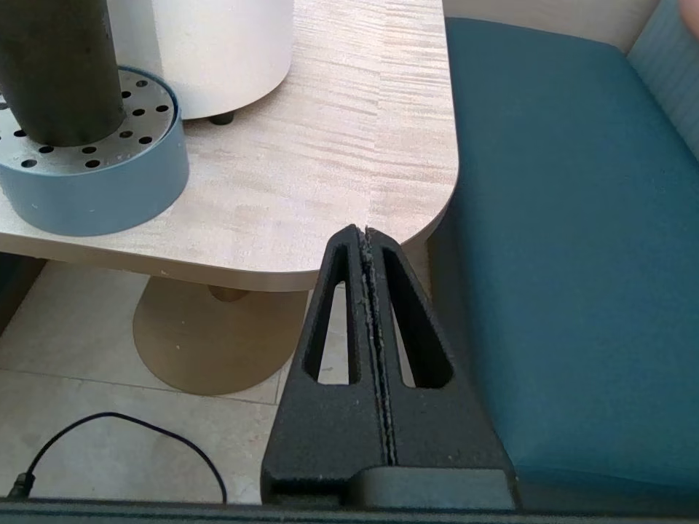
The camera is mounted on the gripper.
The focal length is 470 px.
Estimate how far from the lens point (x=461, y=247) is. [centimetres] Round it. 71cm
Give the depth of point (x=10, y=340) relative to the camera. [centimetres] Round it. 95cm
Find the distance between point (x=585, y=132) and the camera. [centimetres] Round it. 88cm
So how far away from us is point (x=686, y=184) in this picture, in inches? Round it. 32in
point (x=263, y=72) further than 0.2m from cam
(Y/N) Y
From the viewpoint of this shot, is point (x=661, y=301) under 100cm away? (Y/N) Y
